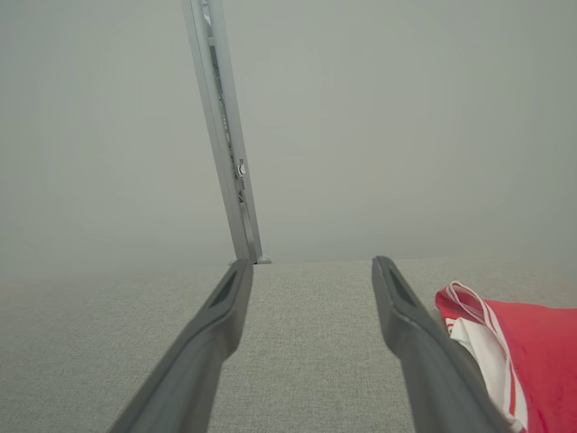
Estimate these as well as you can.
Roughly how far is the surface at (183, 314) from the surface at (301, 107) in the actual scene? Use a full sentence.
Measured in 3D, the distance from the surface at (183, 314) to the surface at (301, 107) is 48.0 centimetres.
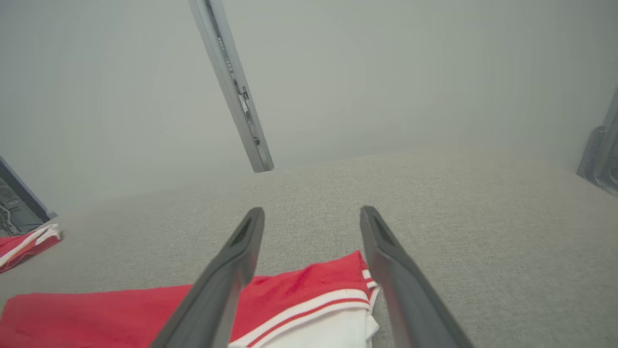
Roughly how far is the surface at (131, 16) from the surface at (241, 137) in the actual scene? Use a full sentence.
Measured in 3D, the distance from the surface at (131, 16) to the surface at (241, 137) is 39.3 centimetres.
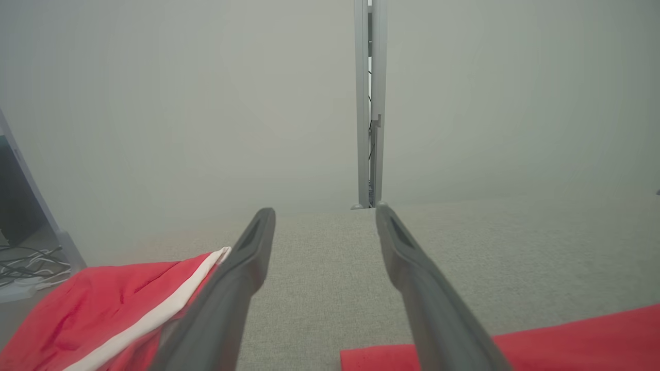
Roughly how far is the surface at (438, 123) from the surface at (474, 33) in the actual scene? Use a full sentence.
Measured in 3D, the distance from the surface at (438, 123) to the surface at (474, 33) is 21.9 centimetres.
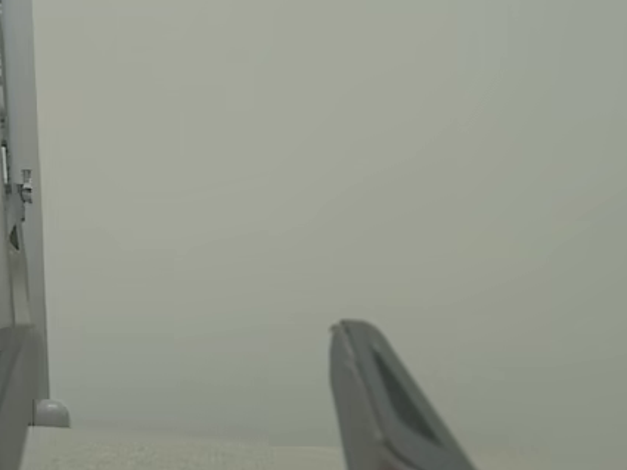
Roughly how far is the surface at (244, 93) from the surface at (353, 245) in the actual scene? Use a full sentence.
Measured in 3D, the distance from the surface at (244, 93) to the surface at (353, 245) is 17.6 centimetres.
